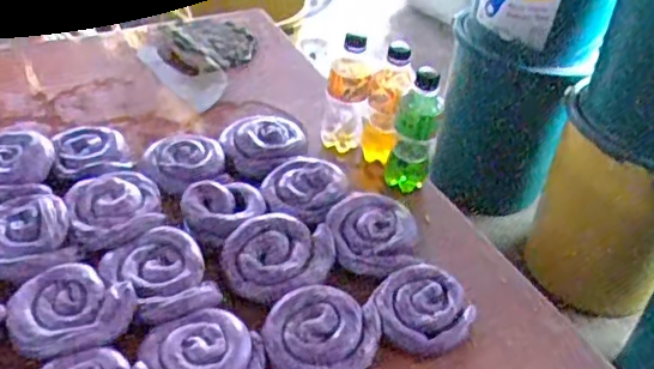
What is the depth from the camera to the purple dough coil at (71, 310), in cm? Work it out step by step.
Edge pixels: (6, 323), (135, 292)
Real span parallel to the image plane: about 13.1 cm
Span in the image = sqrt((135 - 6)^2 + (323 - 292)^2) = 133 px
Focal length: about 680 px
Distance from the camera = focal length * real span / span in the image = 680 * 13.1 / 133 = 67.0 cm
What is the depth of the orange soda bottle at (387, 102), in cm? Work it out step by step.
Edge pixels: (404, 41), (366, 162)
Real span parallel to the image plane: about 17.0 cm
Span in the image = sqrt((404 - 366)^2 + (162 - 41)^2) = 127 px
Distance from the camera = focal length * real span / span in the image = 680 * 17.0 / 127 = 91.0 cm
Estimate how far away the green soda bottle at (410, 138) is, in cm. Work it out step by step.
Edge pixels: (430, 67), (400, 193)
Real span parallel to the image plane: about 16.7 cm
Span in the image = sqrt((430 - 400)^2 + (193 - 67)^2) = 130 px
Distance from the camera = focal length * real span / span in the image = 680 * 16.7 / 130 = 87.4 cm
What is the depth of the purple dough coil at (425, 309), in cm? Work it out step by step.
Edge pixels: (377, 309), (475, 309)
Real span parallel to the image plane: about 10.7 cm
Span in the image = 475 - 377 = 98 px
Distance from the camera = focal length * real span / span in the image = 680 * 10.7 / 98 = 74.2 cm
